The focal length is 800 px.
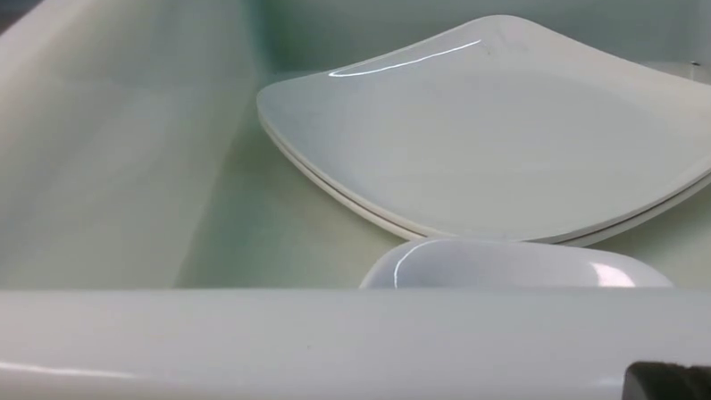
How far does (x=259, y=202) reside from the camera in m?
0.452

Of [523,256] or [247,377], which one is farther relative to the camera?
[523,256]

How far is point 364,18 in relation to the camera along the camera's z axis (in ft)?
1.956

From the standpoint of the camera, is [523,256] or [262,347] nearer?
[262,347]

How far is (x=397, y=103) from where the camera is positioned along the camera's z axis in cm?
51.5

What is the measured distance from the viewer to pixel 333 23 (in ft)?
1.968

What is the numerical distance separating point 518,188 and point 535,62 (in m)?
0.158

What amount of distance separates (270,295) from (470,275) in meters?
0.164

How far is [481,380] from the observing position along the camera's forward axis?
134 mm

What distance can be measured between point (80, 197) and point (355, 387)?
206mm

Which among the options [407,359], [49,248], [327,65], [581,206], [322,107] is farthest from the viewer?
[327,65]

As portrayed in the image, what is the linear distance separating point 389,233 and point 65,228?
0.169 m

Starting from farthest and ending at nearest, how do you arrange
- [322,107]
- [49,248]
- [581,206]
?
1. [322,107]
2. [581,206]
3. [49,248]

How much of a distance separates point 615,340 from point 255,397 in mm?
64

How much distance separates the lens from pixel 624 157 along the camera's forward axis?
456mm

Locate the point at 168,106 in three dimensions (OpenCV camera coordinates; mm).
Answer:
(-94, -47, 410)

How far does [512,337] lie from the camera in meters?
0.141

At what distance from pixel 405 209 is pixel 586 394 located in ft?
0.938

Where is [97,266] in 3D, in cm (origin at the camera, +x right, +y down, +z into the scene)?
(-10.0, 2.6, 31.8)

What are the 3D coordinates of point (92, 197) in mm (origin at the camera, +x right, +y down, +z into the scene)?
(-103, -1, 320)

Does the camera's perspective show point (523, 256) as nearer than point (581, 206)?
Yes

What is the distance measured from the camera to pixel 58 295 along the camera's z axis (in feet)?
0.527

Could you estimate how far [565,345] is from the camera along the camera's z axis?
0.457ft
